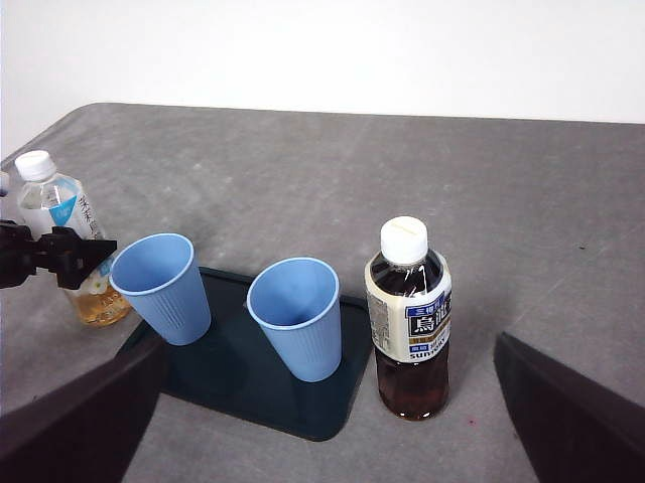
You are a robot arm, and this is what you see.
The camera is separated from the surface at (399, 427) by 41.2 cm.
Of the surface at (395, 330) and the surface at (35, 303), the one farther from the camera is the surface at (35, 303).
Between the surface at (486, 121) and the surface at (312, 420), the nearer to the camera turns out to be the surface at (312, 420).
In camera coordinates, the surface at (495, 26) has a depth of 66.5 cm.
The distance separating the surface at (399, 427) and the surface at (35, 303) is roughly 48.7 cm.
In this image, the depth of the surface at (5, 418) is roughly 8.1 cm.
